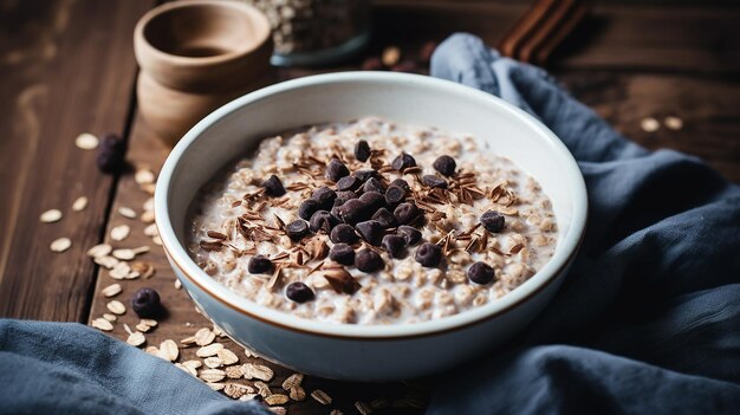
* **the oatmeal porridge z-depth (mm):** 527
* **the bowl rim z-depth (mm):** 478
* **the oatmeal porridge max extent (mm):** 142
